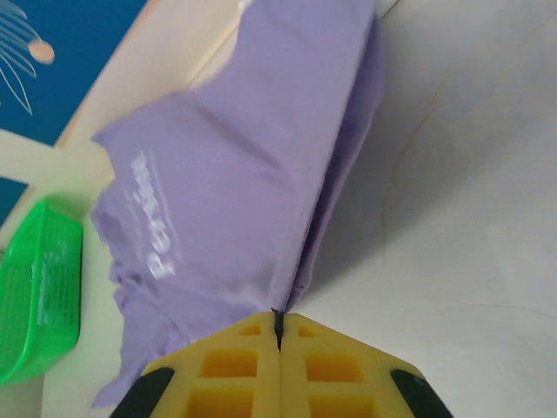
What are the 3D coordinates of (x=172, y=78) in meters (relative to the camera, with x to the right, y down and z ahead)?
(-0.202, -0.253, 0.662)

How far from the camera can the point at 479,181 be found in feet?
0.883

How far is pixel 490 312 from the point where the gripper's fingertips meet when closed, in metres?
0.215

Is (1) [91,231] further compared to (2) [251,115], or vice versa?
(1) [91,231]

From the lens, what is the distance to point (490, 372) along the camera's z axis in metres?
0.232

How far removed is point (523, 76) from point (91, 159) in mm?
775

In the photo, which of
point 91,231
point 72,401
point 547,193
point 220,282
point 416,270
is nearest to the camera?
point 547,193

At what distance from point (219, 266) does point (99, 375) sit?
13.57 inches

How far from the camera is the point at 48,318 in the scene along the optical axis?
62.8cm

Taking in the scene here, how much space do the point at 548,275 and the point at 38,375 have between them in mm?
892

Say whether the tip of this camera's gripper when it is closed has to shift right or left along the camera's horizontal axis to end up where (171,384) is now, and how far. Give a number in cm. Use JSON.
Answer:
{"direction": "left", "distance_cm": 1.9}

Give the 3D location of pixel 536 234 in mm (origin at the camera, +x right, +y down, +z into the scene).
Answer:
(181, 18, 235)

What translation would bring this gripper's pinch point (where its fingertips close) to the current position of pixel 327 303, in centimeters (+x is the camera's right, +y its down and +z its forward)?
(4.8, 5.7, 23.5)

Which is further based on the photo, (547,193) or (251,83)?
(251,83)

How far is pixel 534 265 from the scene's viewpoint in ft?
0.760

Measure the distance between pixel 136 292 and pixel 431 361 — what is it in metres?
0.459

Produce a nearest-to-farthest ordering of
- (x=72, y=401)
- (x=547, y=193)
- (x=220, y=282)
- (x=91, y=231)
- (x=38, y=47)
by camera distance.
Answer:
(x=547, y=193) < (x=220, y=282) < (x=38, y=47) < (x=72, y=401) < (x=91, y=231)

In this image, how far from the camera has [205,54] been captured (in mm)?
643

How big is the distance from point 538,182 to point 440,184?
0.067 m

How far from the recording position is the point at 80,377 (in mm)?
626

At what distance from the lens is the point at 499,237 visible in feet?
0.818

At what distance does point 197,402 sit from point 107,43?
2.185 ft

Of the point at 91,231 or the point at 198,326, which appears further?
the point at 91,231

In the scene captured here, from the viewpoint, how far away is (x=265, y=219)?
16.20 inches

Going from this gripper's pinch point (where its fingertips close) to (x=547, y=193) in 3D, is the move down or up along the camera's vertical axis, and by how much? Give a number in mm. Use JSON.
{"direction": "up", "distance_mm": 44}

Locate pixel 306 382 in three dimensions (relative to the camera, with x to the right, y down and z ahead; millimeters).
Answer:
(5, 31, 61)

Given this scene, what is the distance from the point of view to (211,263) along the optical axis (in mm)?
449
